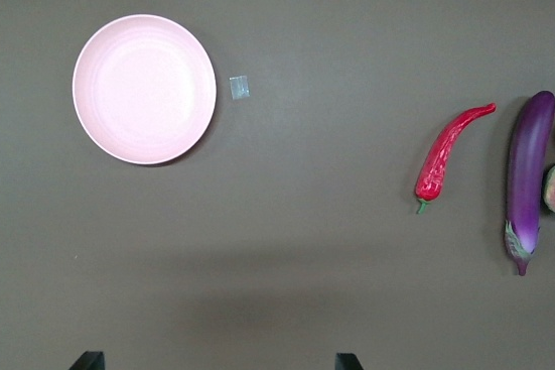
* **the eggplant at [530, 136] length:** 22.8 centimeters
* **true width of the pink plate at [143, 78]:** 19.7 centimeters
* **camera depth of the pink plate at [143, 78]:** 54.4 centimeters
